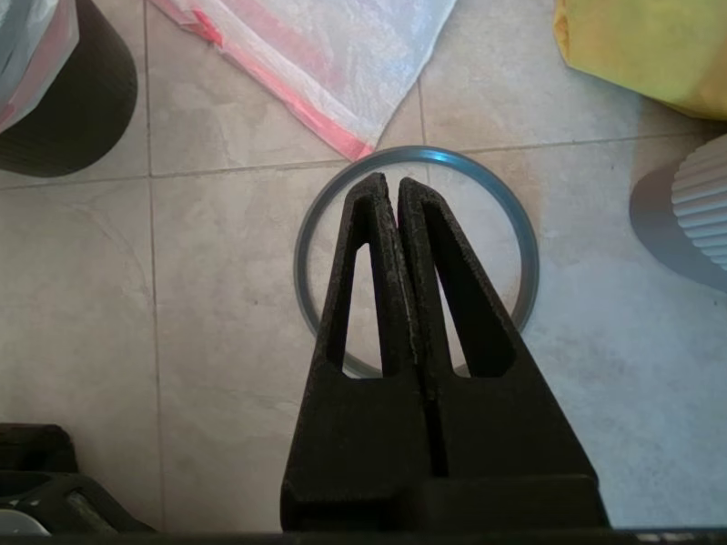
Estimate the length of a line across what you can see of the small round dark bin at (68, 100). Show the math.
Real size ≈ 17.4 cm
Opposite edges: (18, 173), (116, 33)
Size in the image = √((116 - 18)² + (173 - 33)²) = 171 px
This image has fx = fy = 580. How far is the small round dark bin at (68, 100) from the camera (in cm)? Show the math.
Depth = focal length · real size / size in the image = 580 · 17.4 / 171 = 59.0 cm
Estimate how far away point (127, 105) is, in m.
0.627
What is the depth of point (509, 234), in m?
0.620
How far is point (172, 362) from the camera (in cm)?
61.7
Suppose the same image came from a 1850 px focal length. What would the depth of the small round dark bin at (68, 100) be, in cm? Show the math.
Depth = focal length · real size / size in the image = 1850 · 17.4 / 171 = 188.2 cm
